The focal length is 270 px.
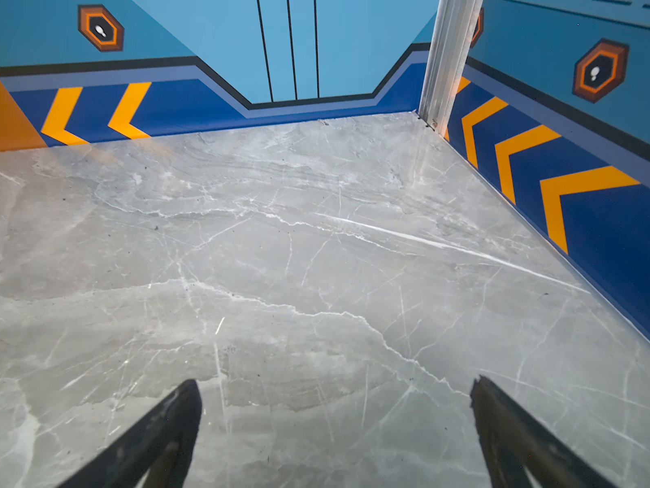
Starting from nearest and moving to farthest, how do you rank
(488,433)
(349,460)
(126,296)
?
1. (488,433)
2. (349,460)
3. (126,296)

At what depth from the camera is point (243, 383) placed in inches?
6.71

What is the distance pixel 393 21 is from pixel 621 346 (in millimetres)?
427

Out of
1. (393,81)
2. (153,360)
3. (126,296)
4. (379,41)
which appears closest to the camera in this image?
(153,360)

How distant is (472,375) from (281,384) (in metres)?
0.118

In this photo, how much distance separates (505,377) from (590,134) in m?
0.237

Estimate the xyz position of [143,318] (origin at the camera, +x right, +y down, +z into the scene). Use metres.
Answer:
(-0.128, 0.049, 0.201)

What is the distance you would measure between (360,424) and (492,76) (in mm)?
407

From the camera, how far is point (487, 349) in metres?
0.177

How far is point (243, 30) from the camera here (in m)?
0.355

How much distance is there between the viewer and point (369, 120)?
1.341 feet

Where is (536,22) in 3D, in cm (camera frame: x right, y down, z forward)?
(22.7, -22.2, 27.6)

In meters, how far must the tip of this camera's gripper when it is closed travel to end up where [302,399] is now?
0.079

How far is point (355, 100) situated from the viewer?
44.3 centimetres

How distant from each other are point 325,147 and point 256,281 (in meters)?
0.209

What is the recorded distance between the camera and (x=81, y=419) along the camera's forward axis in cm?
16.1

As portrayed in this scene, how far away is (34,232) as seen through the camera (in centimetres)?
26.2

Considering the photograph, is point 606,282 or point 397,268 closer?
point 397,268

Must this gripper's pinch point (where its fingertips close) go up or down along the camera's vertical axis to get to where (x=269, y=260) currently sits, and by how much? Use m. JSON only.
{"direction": "up", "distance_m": 0.035}

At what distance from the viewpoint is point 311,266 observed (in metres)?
0.227

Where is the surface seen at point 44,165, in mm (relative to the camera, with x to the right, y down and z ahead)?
(-333, -88, 338)

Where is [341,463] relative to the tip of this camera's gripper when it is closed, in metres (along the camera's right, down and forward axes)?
(0.005, 0.057, 0.047)

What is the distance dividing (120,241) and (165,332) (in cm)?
11.1

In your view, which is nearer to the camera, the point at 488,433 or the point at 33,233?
the point at 488,433

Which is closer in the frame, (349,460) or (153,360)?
(349,460)

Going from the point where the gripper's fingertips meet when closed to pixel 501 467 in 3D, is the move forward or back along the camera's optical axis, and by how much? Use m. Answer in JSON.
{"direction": "back", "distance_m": 0.017}

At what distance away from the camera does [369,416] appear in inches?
6.14
